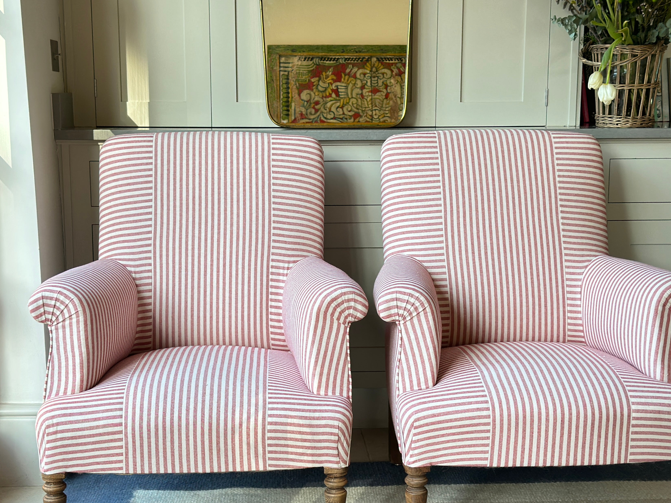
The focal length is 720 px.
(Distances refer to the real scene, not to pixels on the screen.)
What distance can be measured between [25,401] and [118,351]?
1.46 ft

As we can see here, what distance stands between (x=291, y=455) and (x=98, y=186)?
1.04m

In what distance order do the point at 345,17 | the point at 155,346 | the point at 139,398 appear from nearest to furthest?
the point at 139,398 < the point at 155,346 < the point at 345,17

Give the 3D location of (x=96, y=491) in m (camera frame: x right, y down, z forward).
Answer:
(-0.63, 0.63, 1.87)

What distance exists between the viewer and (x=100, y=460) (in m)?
1.46

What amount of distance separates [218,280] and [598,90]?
47.8 inches

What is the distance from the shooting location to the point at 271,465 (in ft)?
4.85

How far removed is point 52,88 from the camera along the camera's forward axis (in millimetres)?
2049

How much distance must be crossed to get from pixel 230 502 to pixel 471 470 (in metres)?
0.68

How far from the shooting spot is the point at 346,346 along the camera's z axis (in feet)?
5.08

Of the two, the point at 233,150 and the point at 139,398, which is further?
the point at 233,150

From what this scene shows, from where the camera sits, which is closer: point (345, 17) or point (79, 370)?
point (79, 370)

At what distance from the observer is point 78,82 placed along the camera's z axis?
7.24 ft

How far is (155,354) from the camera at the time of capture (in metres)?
1.71

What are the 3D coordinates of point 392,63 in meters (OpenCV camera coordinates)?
(0.18, -0.59, 2.24)

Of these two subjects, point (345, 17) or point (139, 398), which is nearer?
point (139, 398)

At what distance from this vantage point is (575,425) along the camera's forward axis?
148 cm

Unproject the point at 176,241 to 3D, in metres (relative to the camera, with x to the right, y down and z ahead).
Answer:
(-0.42, -0.03, 1.87)

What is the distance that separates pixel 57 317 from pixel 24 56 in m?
0.75

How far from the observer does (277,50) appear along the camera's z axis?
2.19 m

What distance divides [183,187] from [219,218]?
129mm

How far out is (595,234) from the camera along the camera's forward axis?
1970mm

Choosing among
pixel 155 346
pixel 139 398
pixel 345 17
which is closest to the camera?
pixel 139 398
